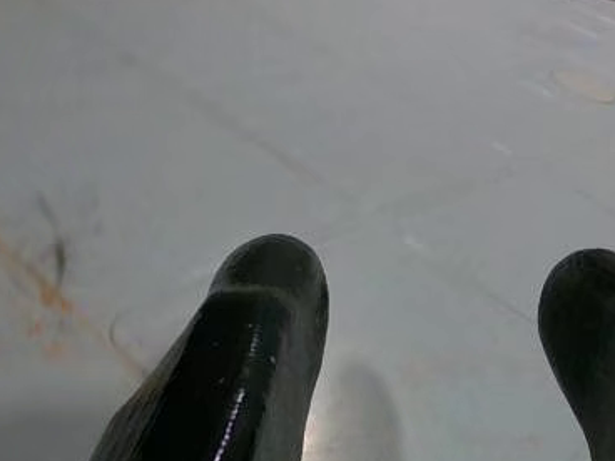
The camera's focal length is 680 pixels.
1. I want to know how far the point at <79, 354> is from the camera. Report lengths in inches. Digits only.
7
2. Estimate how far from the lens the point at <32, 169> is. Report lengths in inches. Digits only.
9
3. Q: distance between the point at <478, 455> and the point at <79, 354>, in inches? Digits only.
4
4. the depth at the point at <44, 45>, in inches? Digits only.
12
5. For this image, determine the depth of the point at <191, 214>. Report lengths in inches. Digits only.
9
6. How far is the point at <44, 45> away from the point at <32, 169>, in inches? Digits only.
4
